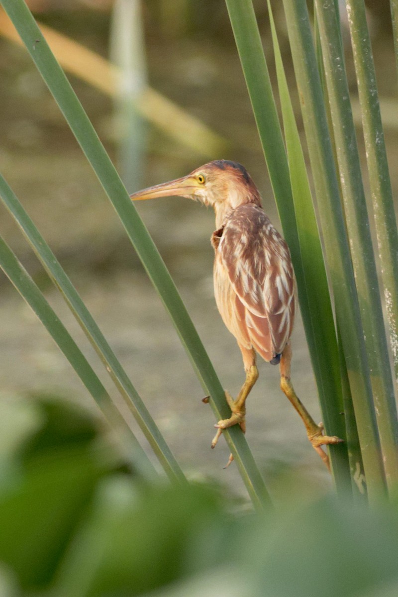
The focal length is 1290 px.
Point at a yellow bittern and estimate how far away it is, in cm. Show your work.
Position in the image: (248, 281)
Edge pixels: (212, 161), (326, 465)
Size in pixels = sqrt((326 - 212)^2 + (465 - 161)^2) = 325 px
True size: about 30.5 cm
Depth = focal length * true size / size in pixels = 1290 * 30.5 / 325 = 121.1 cm
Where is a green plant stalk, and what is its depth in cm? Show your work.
Position in the image: (346, 383)
Edge pixels: (314, 11), (356, 498)
Size in pixels = sqrt((356 - 314)^2 + (498 - 11)^2) = 489 px
True size: about 40.8 cm
Depth = focal length * true size / size in pixels = 1290 * 40.8 / 489 = 107.6 cm
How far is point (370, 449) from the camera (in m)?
1.043
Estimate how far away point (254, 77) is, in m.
1.040
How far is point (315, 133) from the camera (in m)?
1.005
